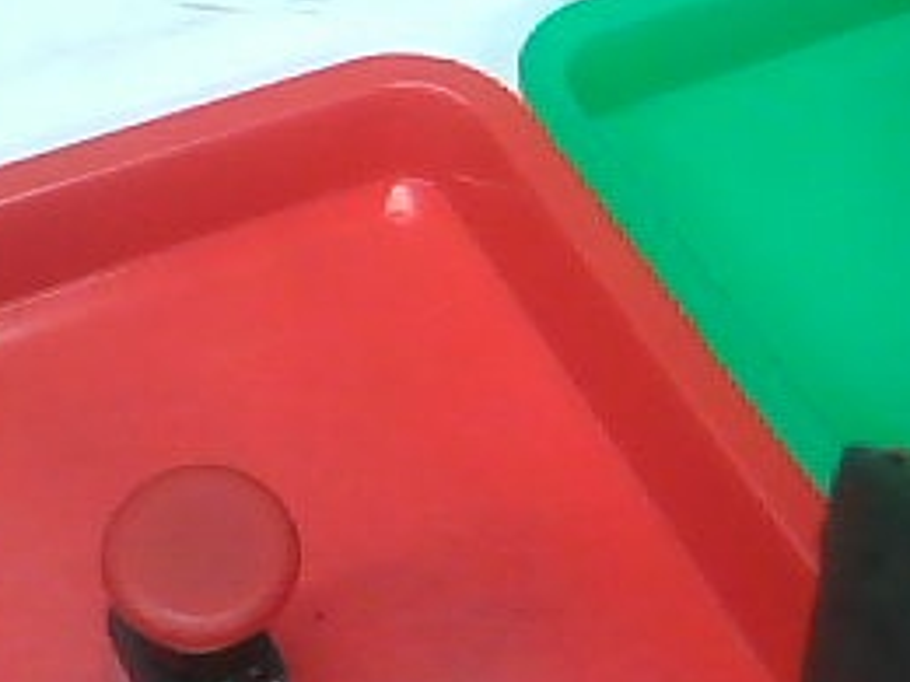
**Could you work out the distance between the green tray at (873, 138) and the red button at (197, 550)?
[1] 28.2 centimeters
[2] 53.7 centimeters**
1

**How much jaw opening does the red button require?
[1] 8.1 centimeters
[2] 2.5 centimeters
[3] 5.5 centimeters
[4] 3.7 centimeters**
4

**Which would the camera see as farther away: the red button or the green tray?
[1] the green tray
[2] the red button**
1

